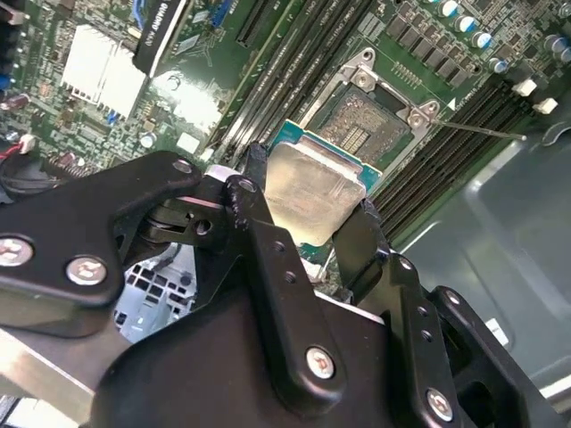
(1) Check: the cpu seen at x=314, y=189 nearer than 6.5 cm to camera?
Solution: Nope
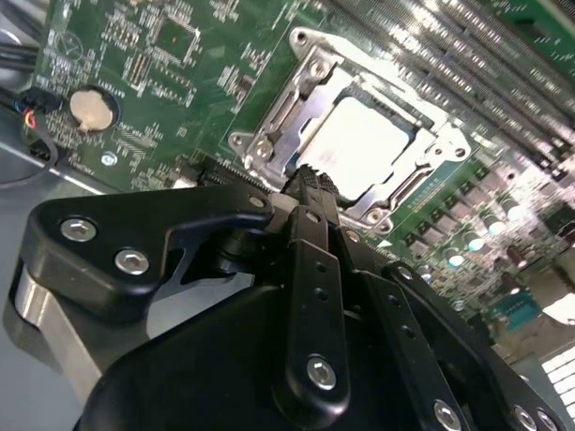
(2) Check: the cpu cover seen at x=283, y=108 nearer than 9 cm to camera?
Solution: Nope
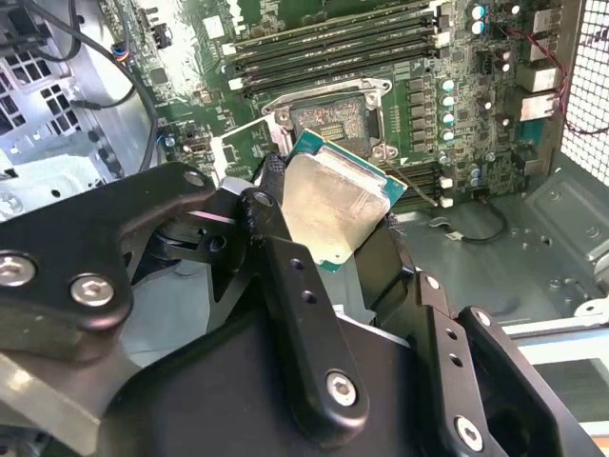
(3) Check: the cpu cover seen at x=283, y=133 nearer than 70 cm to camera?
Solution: Yep
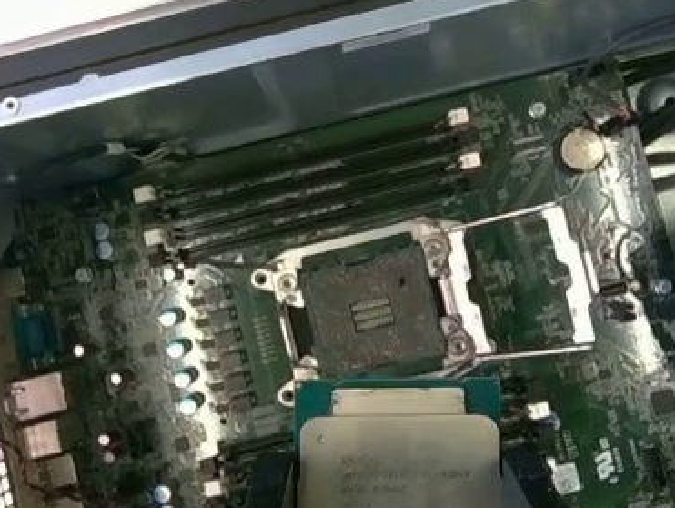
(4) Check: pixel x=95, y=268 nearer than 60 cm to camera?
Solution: Yep
